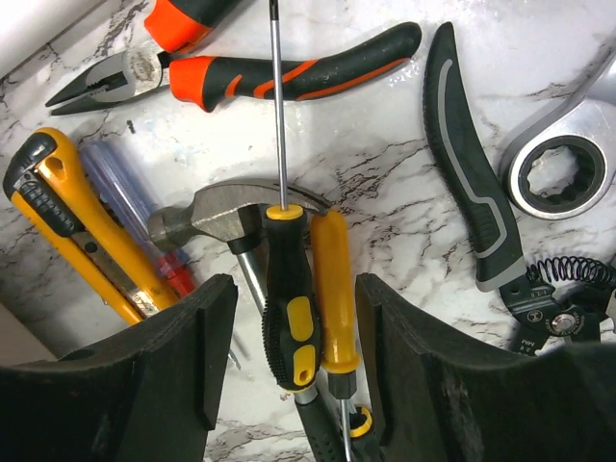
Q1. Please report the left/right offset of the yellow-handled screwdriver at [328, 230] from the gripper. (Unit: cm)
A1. Right by 1.4cm

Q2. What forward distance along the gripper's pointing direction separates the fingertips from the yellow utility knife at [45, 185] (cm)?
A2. 4.0cm

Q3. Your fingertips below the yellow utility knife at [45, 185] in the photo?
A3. Yes

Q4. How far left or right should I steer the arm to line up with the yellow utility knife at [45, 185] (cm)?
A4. Left by 10.9cm

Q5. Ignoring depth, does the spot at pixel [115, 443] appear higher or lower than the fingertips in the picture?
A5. Lower

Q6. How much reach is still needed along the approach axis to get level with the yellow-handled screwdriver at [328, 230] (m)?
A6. 0.020m

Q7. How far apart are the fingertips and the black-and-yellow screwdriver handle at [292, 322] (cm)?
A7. 1.6cm

